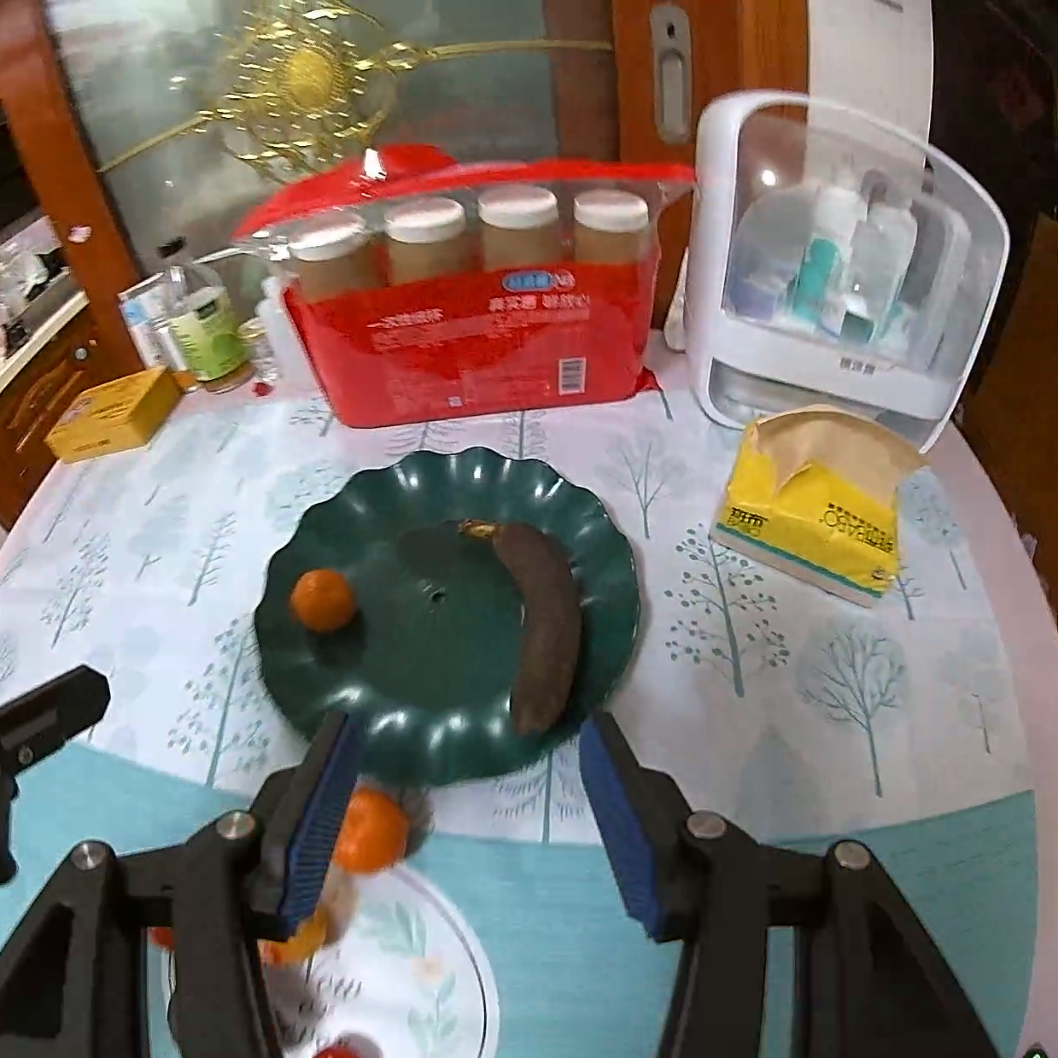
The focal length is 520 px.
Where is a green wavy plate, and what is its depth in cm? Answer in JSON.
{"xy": [425, 661], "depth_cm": 31.3}
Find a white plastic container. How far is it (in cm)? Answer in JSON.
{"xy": [739, 287], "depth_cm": 30.3}
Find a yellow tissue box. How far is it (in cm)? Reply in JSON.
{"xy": [809, 503], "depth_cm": 28.1}
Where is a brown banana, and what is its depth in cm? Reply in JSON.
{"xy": [534, 560], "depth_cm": 31.0}
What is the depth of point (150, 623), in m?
0.36
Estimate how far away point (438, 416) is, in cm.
44.3
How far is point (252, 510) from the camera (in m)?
0.42
